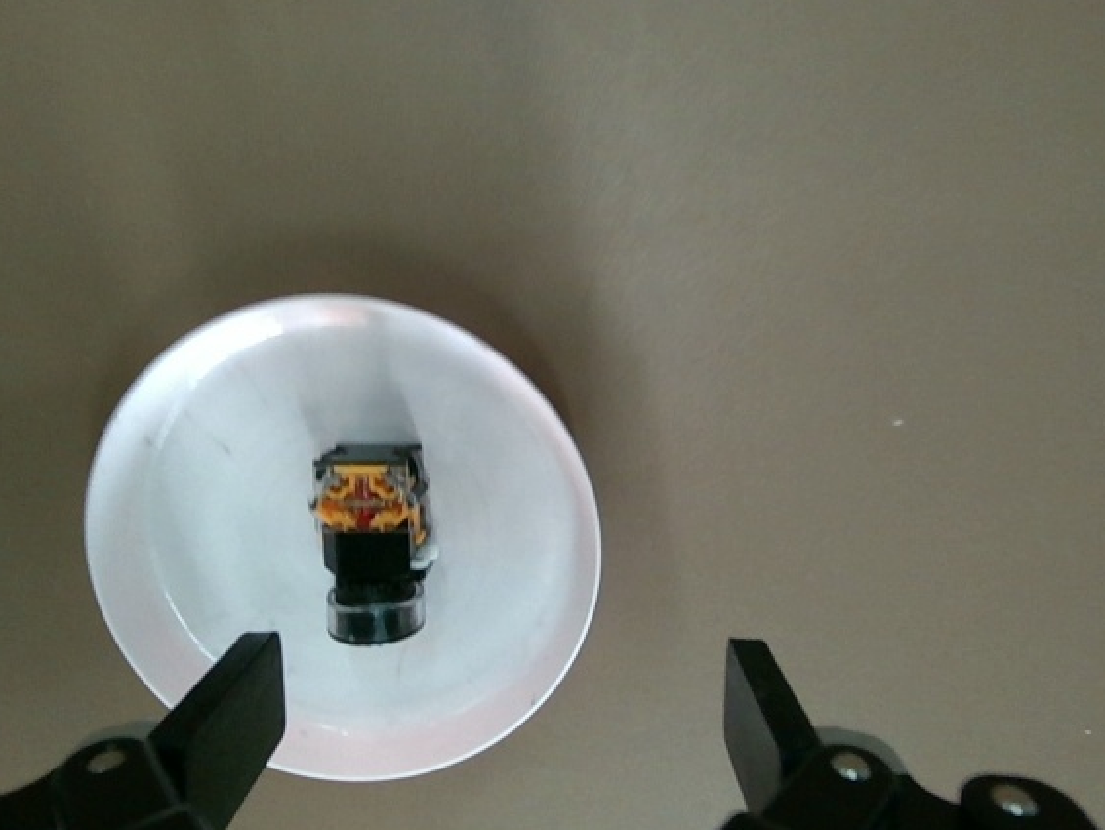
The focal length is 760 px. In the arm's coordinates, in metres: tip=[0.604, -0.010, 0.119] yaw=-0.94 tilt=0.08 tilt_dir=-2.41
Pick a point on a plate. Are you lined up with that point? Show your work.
Plate: pixel (202, 539)
Where the gripper would land: (526, 485)
Offset right in the image ≈ -0.123 m
Offset up in the image ≈ -0.021 m
Image right, in the arm's axes = (cos(yaw), sin(yaw)) = (cos(-0.94), sin(-0.94)) = (0.590, -0.808)
Image up, in the arm's axes = (-sin(yaw), cos(yaw)) = (0.808, 0.590)
Move = offset right · image right + offset up · image up = -0.123 · (0.590, -0.808) + (-0.021) · (0.808, 0.590) = (-0.090, 0.087) m
Goal = tip + move = (0.604, -0.010) + (-0.090, 0.087) = (0.514, 0.077) m
Distance to move = √((-0.090)² + 0.087²) = 0.125 m
Lined up (within 0.02 m)? 0.125 ≥ 0.02, so no
